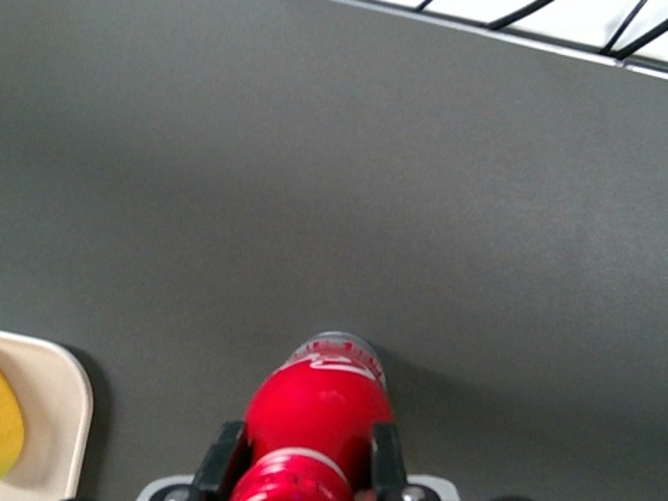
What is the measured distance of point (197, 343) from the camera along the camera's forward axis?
11.50 inches

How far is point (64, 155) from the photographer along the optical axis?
11.80 inches

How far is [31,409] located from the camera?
11.54 inches

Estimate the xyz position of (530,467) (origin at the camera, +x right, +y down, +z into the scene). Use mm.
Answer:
(103, 115, 282)

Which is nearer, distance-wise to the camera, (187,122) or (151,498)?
(151,498)

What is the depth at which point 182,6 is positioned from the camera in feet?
0.985

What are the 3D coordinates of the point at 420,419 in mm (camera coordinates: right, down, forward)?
(46, 90, 285)

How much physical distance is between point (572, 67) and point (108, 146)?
0.254m

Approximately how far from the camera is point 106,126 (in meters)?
0.299

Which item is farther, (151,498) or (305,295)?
(305,295)

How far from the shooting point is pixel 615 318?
283 millimetres

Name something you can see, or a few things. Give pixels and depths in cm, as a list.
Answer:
- bottle [319, 412]: 14.3 cm

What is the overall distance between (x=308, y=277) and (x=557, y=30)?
0.188m

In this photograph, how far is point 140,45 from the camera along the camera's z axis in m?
0.300

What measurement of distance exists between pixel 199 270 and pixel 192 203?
3.6 centimetres

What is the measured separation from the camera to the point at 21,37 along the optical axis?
0.304 m

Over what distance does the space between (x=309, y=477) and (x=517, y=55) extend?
10.11 inches
